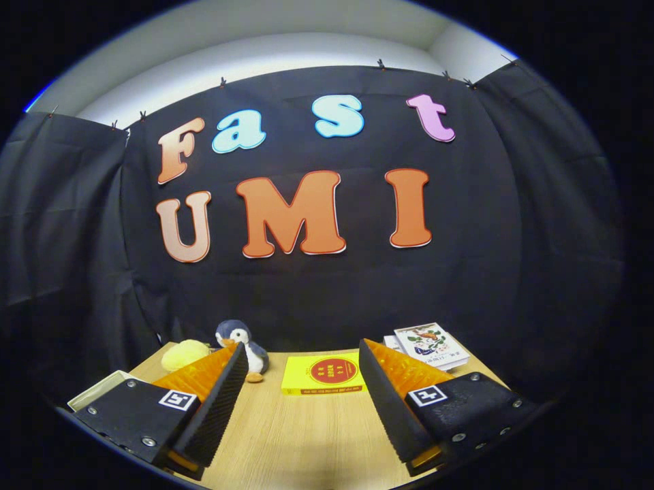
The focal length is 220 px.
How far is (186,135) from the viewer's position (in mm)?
749

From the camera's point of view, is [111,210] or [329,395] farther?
[111,210]

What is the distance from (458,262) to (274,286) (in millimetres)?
677

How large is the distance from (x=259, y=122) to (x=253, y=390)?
3.393 feet

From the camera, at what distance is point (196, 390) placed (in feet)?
0.222

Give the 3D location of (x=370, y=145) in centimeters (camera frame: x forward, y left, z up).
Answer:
(69.4, -15.8, 39.4)

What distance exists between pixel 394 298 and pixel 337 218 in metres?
0.372

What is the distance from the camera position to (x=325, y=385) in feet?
1.459

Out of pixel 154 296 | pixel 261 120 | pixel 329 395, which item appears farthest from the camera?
pixel 154 296

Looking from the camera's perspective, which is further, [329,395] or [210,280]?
[210,280]

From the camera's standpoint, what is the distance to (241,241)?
767 mm

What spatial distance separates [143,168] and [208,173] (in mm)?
472

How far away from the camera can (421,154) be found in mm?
683

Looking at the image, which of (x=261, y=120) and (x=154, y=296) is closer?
(x=261, y=120)

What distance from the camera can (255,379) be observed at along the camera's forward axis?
0.486 meters

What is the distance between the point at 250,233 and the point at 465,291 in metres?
0.838

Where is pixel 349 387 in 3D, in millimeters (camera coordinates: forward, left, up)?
(438, -66, -394)

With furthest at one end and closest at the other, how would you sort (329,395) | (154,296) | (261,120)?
(154,296) → (261,120) → (329,395)

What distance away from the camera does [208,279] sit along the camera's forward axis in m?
0.803

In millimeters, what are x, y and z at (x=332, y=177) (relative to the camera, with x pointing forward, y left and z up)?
(713, -23, 255)

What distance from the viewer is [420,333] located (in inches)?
22.66

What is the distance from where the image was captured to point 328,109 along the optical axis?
0.690 metres

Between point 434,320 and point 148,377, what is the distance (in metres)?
1.038
